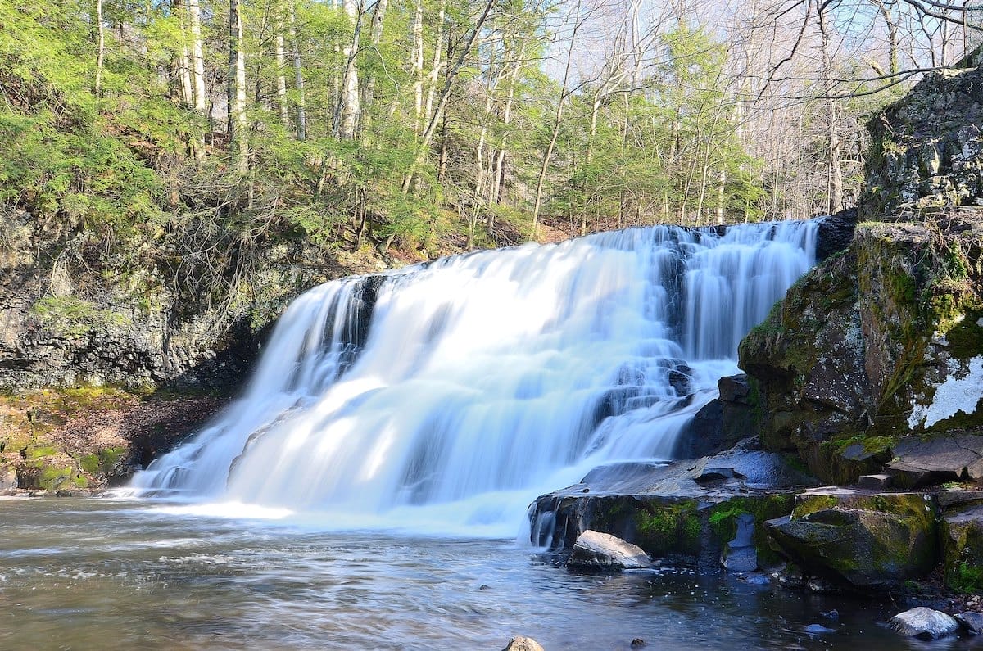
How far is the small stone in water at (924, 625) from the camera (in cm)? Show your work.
Endpoints: (890, 618), (958, 631)
Real size ~ 36.0 cm
Size in the image = sqrt((958 - 890)**2 + (631 - 618)**2) = 69 px
Focal length ~ 760 px
Depth = focal length * real size / size in the image = 760 * 36.0 / 69 = 396.5 cm
